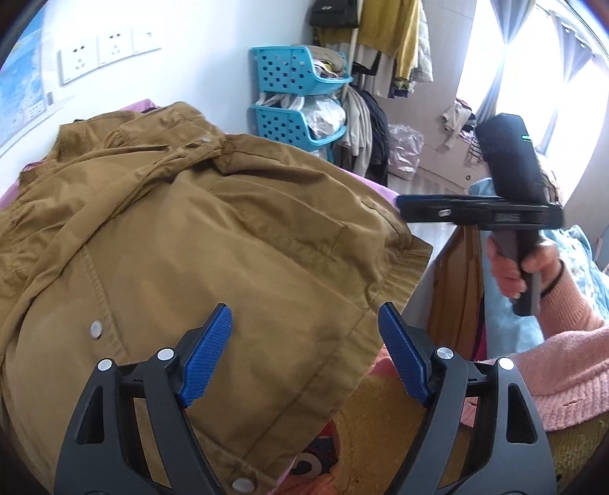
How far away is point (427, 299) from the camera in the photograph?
0.987 metres

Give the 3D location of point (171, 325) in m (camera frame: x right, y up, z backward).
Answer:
(-0.085, -0.049, -0.125)

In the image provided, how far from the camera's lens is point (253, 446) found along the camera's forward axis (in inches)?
3.49

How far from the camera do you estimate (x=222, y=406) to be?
0.322 feet

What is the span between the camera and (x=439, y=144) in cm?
136.8

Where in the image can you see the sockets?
[110,49]

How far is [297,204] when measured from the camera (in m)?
0.184

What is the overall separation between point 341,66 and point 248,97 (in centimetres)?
34.8

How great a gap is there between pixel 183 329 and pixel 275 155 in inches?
7.01

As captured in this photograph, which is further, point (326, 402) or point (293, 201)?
point (293, 201)

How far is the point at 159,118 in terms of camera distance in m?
0.282

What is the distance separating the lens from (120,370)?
0.197 ft

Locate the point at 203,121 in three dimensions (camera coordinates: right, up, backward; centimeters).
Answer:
(-15.9, 19.6, -30.2)

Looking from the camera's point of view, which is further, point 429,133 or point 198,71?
point 429,133

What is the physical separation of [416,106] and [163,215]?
5.533ft

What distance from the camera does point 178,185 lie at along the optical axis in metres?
0.208

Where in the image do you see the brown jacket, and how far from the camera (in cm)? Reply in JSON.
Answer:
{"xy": [198, 243], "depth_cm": 16.6}

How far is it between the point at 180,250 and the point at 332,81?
0.685m

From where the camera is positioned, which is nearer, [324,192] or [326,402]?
[326,402]

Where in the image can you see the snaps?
(95,330)
